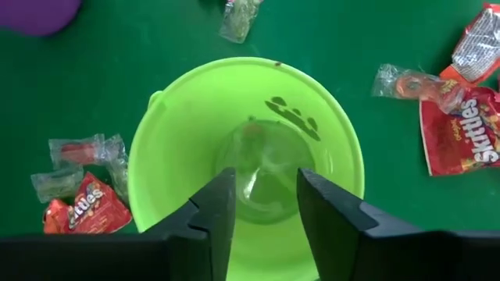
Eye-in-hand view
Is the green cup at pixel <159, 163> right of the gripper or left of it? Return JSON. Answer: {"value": "left"}
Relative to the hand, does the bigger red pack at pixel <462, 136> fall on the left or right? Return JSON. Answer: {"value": "right"}
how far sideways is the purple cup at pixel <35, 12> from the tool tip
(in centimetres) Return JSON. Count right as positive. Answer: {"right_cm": -25.6}
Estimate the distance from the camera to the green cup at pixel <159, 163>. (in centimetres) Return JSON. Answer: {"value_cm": 19.1}
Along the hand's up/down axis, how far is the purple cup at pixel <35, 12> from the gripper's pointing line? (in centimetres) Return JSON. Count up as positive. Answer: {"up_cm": 9.1}
